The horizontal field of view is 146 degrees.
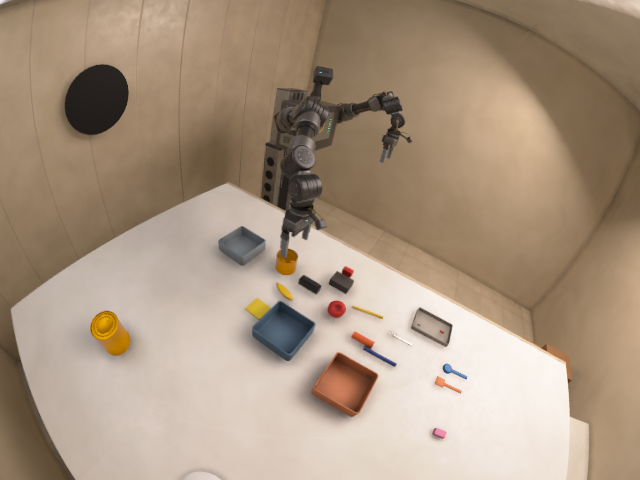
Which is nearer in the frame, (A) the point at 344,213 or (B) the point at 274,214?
(B) the point at 274,214

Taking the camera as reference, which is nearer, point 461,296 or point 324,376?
point 324,376

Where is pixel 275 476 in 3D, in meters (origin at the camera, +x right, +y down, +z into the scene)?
(-0.097, 0.513, 0.367)

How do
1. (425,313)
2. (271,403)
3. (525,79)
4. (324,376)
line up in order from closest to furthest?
(271,403), (324,376), (425,313), (525,79)

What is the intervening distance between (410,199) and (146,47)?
2.408 metres

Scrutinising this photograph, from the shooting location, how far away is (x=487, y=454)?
1.368 ft

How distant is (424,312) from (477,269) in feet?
6.090

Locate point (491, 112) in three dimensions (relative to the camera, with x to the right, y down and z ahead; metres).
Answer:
(1.397, -1.039, 1.527)

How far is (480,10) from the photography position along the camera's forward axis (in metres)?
1.103

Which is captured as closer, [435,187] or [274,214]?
[274,214]

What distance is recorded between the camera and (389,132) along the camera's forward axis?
3.629ft

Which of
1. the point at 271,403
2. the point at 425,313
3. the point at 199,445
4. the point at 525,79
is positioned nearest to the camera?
the point at 199,445

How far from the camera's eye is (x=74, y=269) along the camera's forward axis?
0.613 metres

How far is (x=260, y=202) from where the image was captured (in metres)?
1.179

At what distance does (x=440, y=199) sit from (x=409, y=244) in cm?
59.8

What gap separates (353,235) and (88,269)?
2148 millimetres

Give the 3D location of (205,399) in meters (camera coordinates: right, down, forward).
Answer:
(-0.275, 0.382, 0.474)

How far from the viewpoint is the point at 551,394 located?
558mm

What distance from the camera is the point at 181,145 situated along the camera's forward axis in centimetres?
143.0

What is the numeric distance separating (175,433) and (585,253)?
9.759 feet

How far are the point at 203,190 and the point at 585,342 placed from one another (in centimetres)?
322.3

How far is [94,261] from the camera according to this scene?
2.204 ft

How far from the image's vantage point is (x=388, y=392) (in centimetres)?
58.0
